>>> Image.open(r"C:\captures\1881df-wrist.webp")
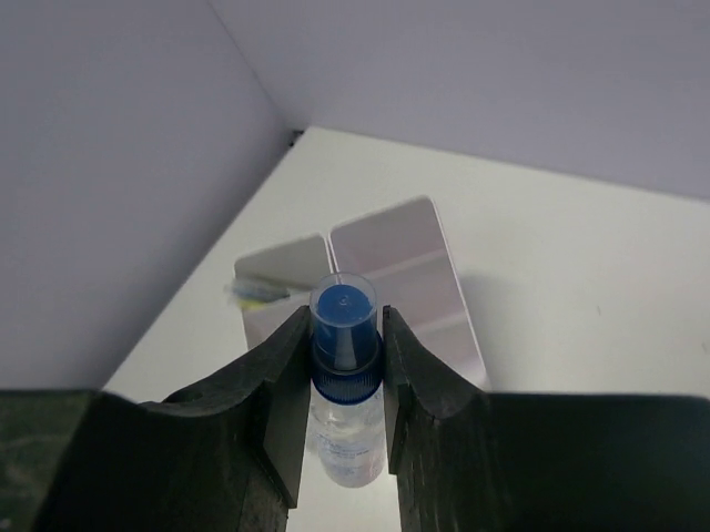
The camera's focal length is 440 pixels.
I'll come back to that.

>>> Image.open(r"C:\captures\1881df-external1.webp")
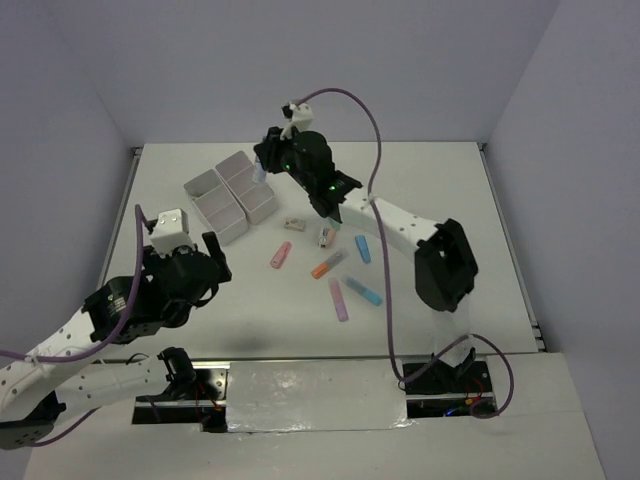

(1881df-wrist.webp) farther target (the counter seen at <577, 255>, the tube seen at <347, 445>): The counter.
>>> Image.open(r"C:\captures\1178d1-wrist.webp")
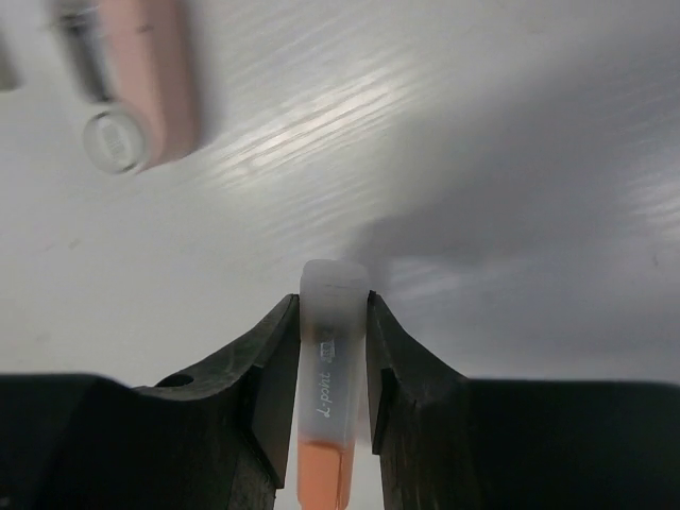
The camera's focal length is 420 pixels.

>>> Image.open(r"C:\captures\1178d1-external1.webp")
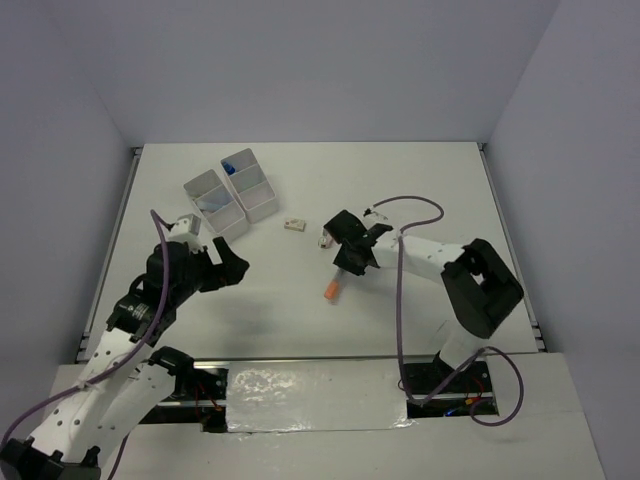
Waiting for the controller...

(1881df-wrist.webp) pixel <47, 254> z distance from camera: 518 mm.
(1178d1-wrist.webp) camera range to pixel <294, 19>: 140 mm.
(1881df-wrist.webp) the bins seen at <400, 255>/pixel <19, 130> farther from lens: Pixel <19, 130>.
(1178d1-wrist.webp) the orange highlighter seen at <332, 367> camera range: 143 mm.
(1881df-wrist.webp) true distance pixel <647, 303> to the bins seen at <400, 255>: 227 mm.
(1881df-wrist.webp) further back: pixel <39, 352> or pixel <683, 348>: Pixel <39, 352>.
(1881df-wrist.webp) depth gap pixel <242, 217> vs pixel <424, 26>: 225 mm.
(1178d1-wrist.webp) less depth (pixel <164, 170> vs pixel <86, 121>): Pixel <86, 121>.
